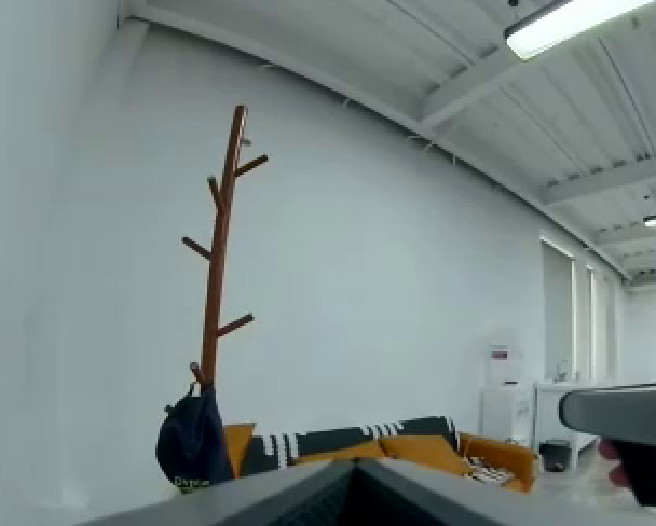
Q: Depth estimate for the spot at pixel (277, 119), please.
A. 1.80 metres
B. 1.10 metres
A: A
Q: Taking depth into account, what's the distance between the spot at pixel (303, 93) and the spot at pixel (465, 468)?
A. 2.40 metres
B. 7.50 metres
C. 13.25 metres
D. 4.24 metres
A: A
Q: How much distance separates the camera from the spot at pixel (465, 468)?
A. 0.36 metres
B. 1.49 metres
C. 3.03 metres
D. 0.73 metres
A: B
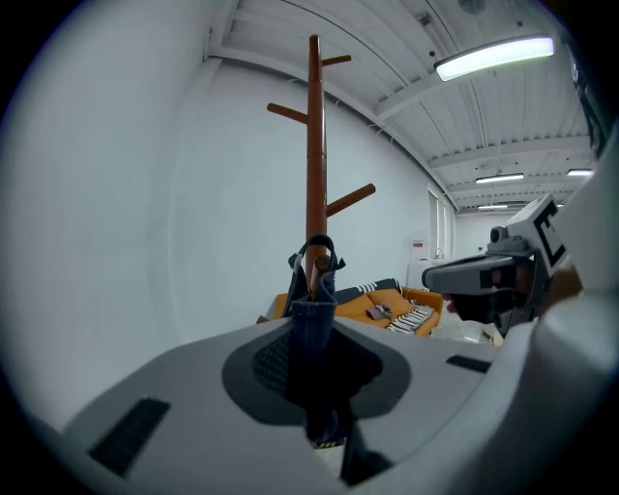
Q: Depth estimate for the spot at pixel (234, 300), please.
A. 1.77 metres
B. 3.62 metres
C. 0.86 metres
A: C
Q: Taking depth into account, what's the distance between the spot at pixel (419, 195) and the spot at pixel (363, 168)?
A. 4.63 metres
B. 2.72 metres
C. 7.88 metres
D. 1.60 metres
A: D
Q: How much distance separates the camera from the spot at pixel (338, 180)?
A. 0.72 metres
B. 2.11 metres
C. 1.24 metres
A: C
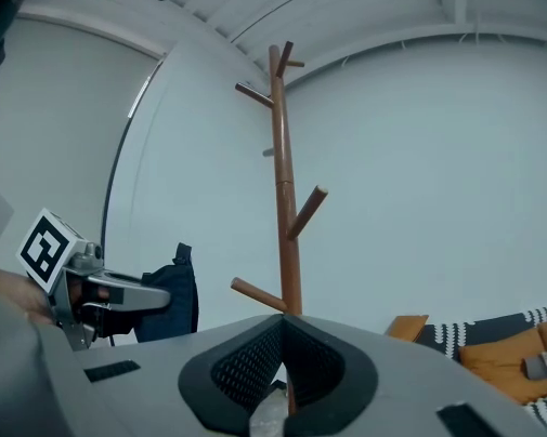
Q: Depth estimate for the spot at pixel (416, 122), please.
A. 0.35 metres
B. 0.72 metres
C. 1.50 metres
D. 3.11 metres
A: B
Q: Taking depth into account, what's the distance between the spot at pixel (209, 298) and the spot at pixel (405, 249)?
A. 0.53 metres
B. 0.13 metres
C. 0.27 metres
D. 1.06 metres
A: D
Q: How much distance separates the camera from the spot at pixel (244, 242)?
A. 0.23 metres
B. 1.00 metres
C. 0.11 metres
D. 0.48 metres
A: B
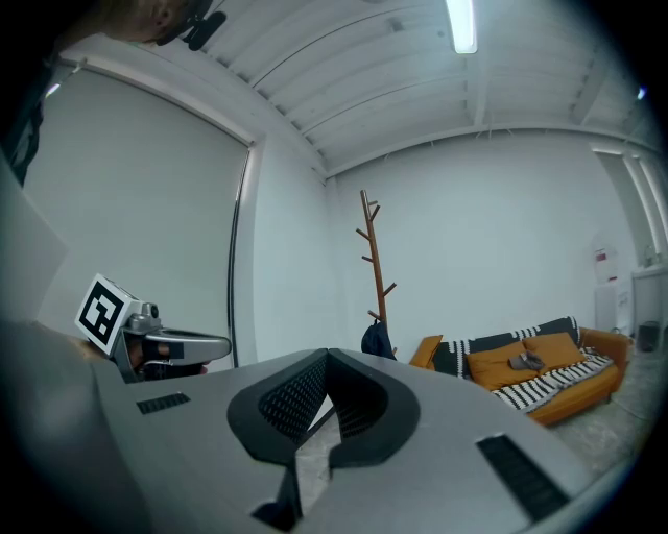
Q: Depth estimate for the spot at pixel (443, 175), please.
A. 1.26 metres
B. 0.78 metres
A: A
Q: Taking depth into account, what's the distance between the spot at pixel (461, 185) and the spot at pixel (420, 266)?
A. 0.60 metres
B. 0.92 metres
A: B
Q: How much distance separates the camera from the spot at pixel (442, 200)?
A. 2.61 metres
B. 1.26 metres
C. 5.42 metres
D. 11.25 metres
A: B
